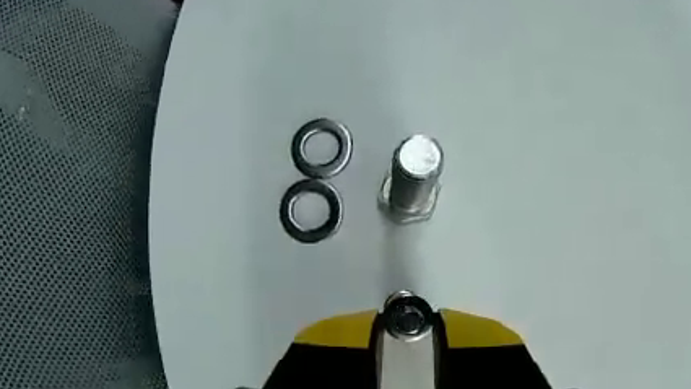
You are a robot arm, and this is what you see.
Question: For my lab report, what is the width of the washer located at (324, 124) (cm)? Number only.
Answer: 4

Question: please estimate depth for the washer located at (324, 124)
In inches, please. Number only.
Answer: 8

